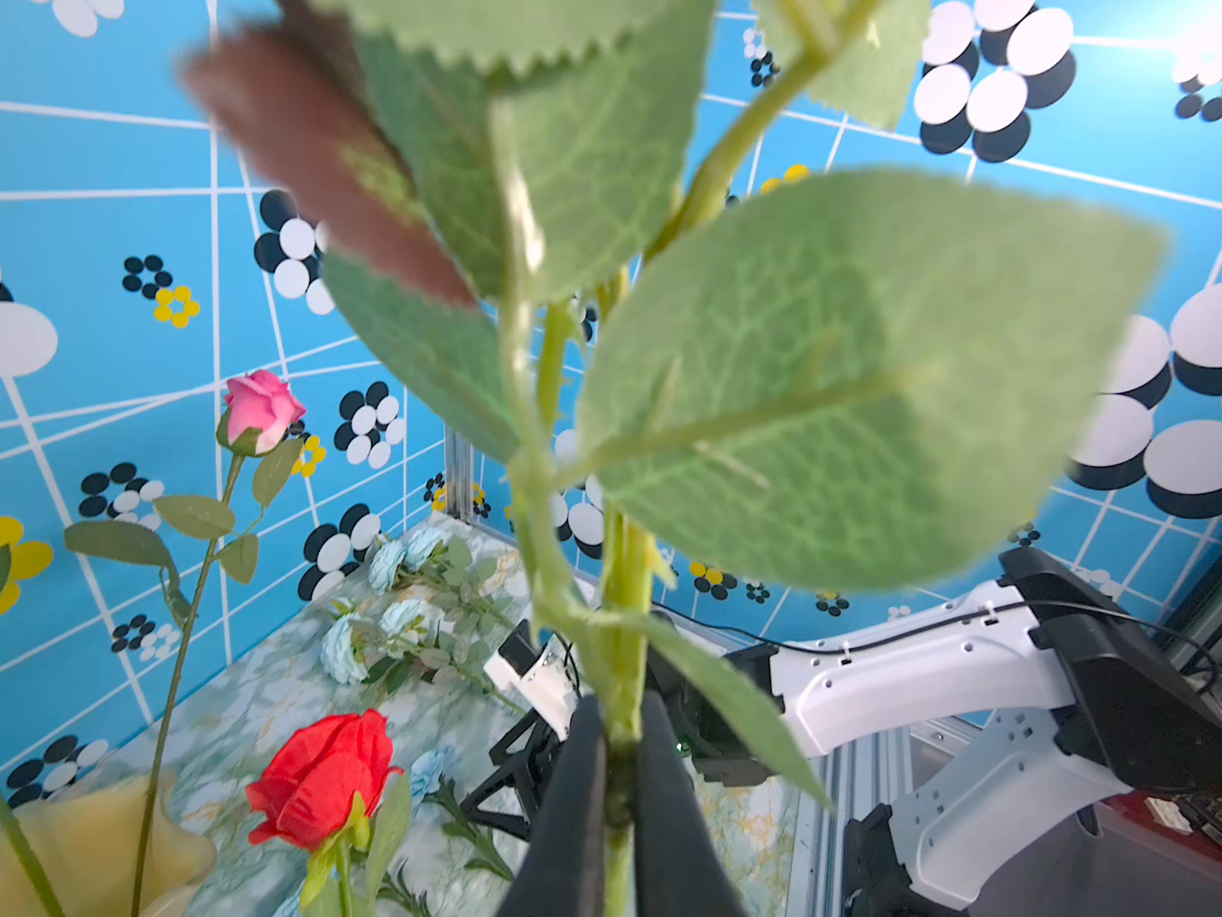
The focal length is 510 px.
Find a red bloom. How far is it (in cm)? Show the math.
Location: (333, 762)
Endpoints: (291, 738), (344, 824)
Size in the image = √((344 − 291)² + (824 − 738)²) = 101 px
Physical size ≈ 5.1 cm
Depth = focal length × physical size ÷ size in the image = 510 × 5.1 ÷ 101 = 25.8 cm
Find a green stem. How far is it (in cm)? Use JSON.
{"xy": [7, 819], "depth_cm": 31.5}
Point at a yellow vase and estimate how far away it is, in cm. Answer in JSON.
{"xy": [83, 829], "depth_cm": 33.5}
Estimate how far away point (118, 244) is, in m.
0.436
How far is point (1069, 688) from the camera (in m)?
0.315
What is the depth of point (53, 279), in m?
0.406
